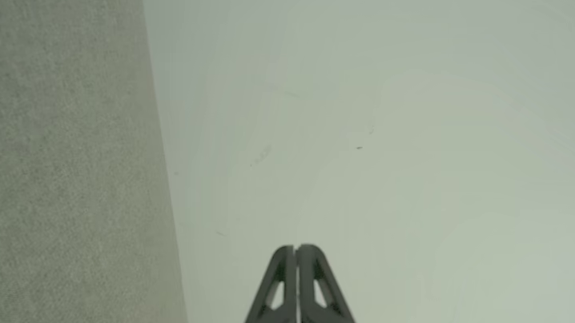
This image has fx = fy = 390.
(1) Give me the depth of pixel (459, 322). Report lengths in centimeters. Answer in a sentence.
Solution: It's about 63.3 centimeters away.
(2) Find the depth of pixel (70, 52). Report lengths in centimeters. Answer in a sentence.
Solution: It's 20.3 centimeters away.
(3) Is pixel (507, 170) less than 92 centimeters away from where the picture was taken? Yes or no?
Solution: Yes
